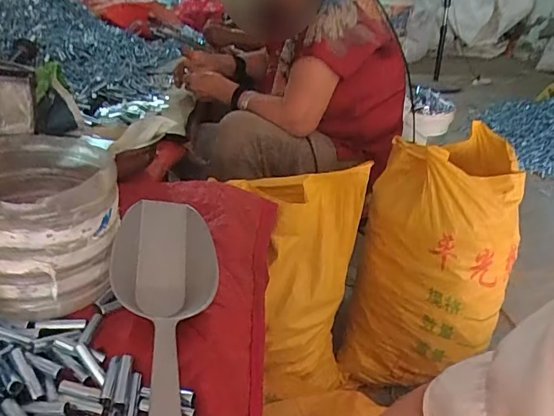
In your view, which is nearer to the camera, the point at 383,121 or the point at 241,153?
the point at 241,153

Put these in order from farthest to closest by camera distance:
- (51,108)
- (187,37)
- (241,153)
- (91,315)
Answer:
1. (187,37)
2. (241,153)
3. (51,108)
4. (91,315)

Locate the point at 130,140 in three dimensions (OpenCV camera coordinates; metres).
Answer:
(-0.214, -0.098, 0.669)

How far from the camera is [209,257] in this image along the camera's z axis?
525 mm

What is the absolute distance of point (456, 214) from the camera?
80.1cm

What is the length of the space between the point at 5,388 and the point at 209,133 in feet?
2.99

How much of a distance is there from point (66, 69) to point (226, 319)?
2.922 ft

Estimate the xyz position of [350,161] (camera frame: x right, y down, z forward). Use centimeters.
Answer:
(17.6, -11.1, 109.6)

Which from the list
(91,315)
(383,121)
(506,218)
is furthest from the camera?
(383,121)

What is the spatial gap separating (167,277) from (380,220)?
1.709 ft

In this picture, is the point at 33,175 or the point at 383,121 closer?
the point at 33,175

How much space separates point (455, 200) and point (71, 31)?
100.8 centimetres

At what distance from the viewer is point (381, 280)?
3.103 feet

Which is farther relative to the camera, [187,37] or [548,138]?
[548,138]

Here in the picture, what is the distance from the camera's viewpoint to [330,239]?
84.7 centimetres

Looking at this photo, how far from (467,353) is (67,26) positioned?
1.20 metres

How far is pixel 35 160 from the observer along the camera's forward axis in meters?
0.50

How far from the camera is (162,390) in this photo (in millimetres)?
381

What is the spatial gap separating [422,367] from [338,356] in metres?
0.23

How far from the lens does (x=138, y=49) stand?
124.2 cm

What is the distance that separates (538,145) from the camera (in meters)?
2.16

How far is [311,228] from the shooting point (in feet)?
2.66

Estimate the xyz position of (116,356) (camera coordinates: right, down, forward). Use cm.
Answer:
(-14.5, 13.5, 41.7)
